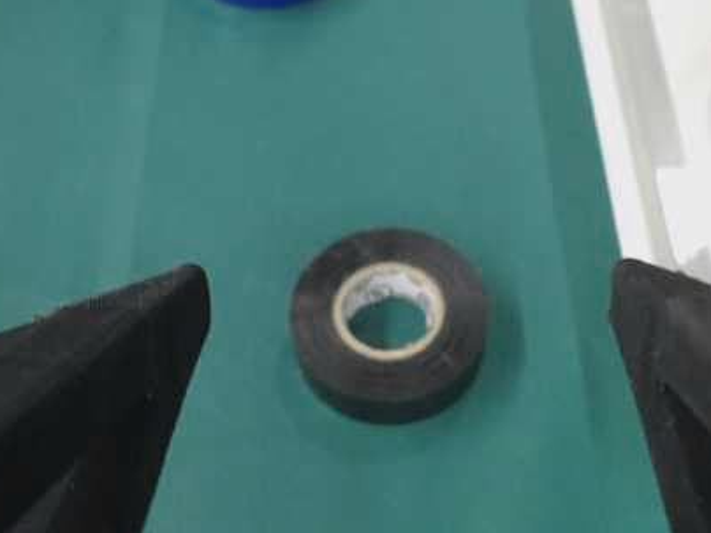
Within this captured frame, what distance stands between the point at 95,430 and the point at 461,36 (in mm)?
383

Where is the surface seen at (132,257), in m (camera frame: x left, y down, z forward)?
(0.081, -0.003, 0.421)

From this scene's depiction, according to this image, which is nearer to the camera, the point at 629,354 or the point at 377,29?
the point at 629,354

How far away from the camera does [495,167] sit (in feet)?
1.438

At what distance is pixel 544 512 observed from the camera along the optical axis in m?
0.361

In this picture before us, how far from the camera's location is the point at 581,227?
16.58 inches

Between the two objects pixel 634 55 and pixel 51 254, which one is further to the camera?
pixel 634 55

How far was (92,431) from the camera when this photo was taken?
0.118 meters

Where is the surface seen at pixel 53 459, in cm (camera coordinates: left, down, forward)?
(2.8, 1.8, 10.8)

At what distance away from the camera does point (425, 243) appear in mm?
401

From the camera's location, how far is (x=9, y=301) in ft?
1.352

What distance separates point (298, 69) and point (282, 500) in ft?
0.614

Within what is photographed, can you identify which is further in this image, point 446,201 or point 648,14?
point 648,14

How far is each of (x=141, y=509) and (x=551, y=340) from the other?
276 millimetres

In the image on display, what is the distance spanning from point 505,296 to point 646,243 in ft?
0.192

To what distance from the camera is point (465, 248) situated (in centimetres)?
41.8

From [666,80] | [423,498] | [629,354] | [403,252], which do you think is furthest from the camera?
[666,80]

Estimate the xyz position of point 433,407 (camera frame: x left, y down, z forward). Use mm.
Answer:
(-26, 46, 376)

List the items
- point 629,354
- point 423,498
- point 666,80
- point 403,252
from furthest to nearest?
point 666,80 → point 403,252 → point 423,498 → point 629,354

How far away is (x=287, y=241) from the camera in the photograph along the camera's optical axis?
1.387 ft

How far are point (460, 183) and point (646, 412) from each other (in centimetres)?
29.9

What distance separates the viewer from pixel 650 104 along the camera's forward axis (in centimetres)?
44.9

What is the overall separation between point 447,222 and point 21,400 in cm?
33.0
